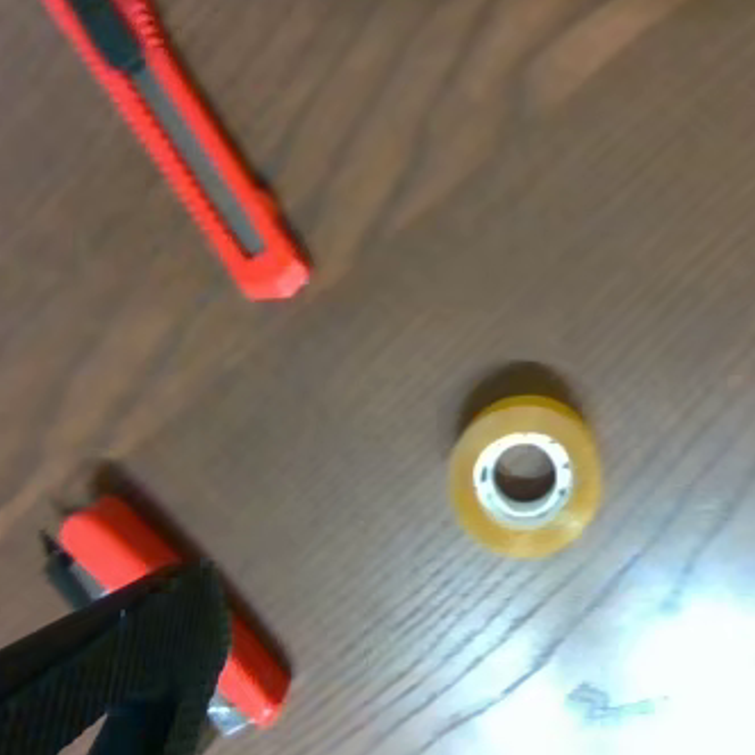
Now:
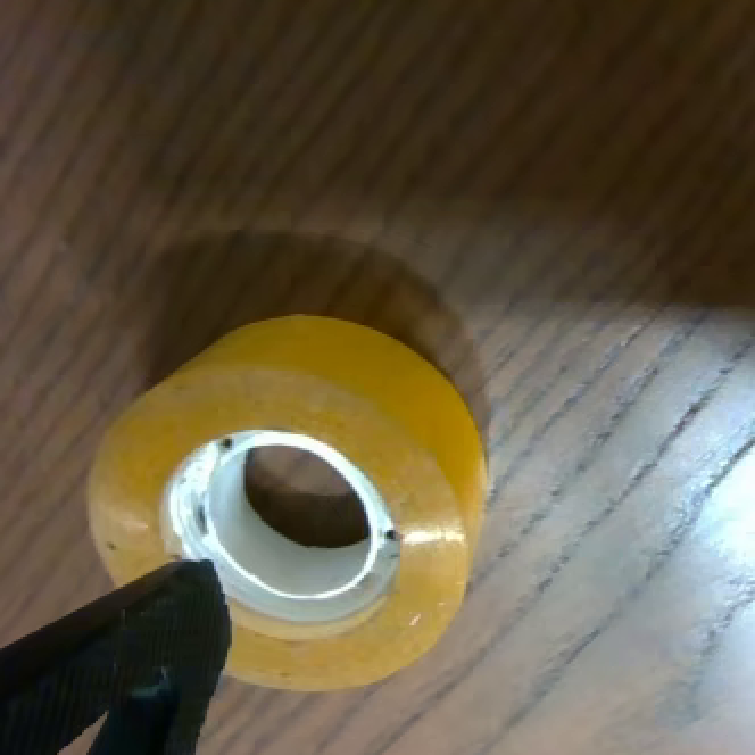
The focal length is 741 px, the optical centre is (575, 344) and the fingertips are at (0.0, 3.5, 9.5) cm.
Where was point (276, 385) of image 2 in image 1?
[518, 412]
